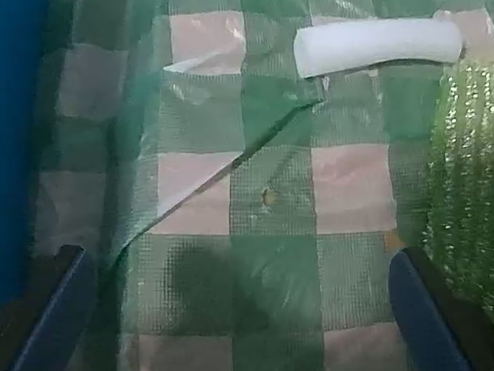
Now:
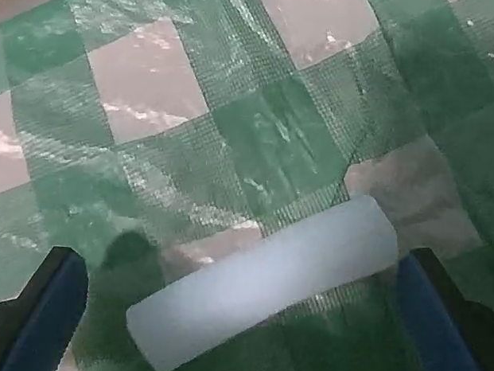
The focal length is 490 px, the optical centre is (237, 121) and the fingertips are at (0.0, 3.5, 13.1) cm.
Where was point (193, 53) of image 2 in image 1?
out of view
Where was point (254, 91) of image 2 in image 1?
out of view
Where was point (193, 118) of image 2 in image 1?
out of view
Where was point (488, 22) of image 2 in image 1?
out of view
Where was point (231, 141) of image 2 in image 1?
out of view
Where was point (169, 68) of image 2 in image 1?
out of view
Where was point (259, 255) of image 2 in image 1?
[383, 25]
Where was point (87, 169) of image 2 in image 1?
out of view
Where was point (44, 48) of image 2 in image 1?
out of view
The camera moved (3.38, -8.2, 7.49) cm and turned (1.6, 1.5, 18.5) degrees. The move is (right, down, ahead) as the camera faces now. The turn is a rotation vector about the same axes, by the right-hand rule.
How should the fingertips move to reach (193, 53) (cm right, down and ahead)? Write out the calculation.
Same point in image 1: out of view, so can't triangulate
Depth by eye ≈ 14.9 cm
Right of the camera = (x − centre x) × depth ÷ focal length = (193 − 237) × 14.9 ÷ 490 = -1.3 cm
Down from the camera = (y − centre y) × depth ÷ focal length = (53 − 121) × 14.9 ÷ 490 = -2.1 cm
Offset = (right, down, depth) − fingertips = (-1.3, -2.1, 14.9) − (0.0, 3.5, 13.1) = (-1.3, -5.6, 1.8) cm
Between the fingers? no
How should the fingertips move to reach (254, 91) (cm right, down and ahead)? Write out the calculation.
Same point in image 1: out of view, so can't triangulate
Depth by eye ≈ 14.4 cm
Right of the camera = (x − centre x) × depth ÷ focal length = (254 − 237) × 14.4 ÷ 490 = 0.5 cm
Down from the camera = (y − centre y) × depth ÷ focal length = (91 − 121) × 14.4 ÷ 490 = -0.9 cm
Offset = (right, down, depth) − fingertips = (0.5, -0.9, 14.4) − (0.0, 3.5, 13.1) = (0.5, -4.4, 1.3) cm
Between the fingers? no
